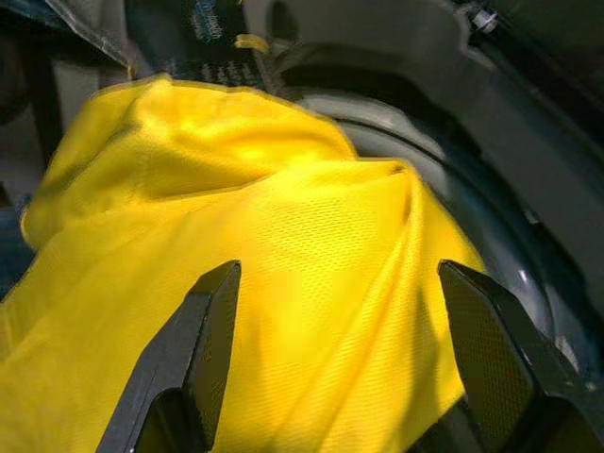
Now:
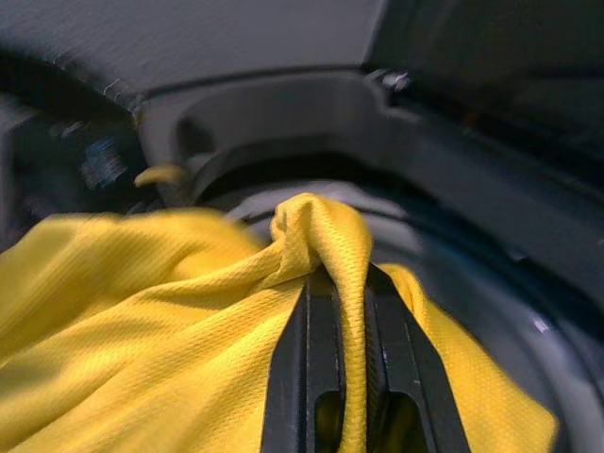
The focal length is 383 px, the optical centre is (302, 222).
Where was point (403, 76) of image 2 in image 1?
[493, 17]
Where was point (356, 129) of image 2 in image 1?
[430, 60]
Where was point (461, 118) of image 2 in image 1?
[535, 78]
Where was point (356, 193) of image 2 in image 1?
[406, 124]
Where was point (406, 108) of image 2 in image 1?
[486, 52]
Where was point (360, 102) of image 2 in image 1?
[444, 34]
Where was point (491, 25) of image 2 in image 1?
out of view
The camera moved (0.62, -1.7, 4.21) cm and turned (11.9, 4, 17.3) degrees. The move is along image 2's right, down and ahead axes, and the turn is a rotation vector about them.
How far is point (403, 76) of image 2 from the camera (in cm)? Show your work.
Match in image 1: (493, 17)
Lens distortion: small
With the camera's turn undone = (493, 17) rotated by (-11.9, -4, -17.3) degrees = (396, 76)
Parallax in x = 396 - 403 = -7 px, too small to triangulate
Depth by eye ≈ 41.1 cm
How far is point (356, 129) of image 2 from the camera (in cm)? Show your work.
Match in image 1: (430, 60)
Lens distortion: small
With the camera's turn undone = (430, 60) rotated by (-11.9, -4, -17.3) degrees = (356, 124)
Parallax in y = 124 - 129 = -5 px, too small to triangulate
Depth by eye ≈ 42.8 cm
